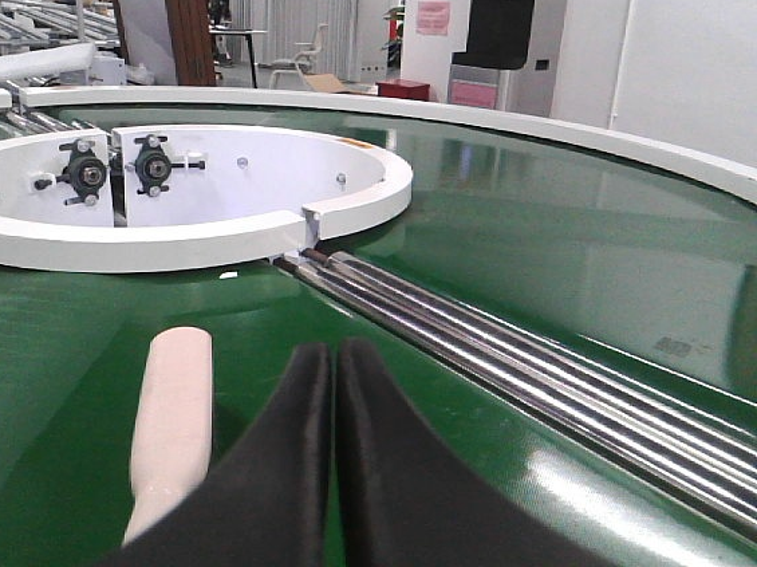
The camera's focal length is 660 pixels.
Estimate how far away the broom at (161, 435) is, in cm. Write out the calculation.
Physical span ~ 4.1 cm
Endpoints: (132, 432), (212, 441)
Span in pixels = sqrt((212 - 132)**2 + (441 - 432)**2) = 81 px
Distance from the camera = focal length * physical span / span in pixels = 660 * 4.1 / 81 = 33.4 cm
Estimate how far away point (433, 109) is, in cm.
157.8
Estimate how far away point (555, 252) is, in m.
0.75
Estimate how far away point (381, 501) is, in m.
0.07
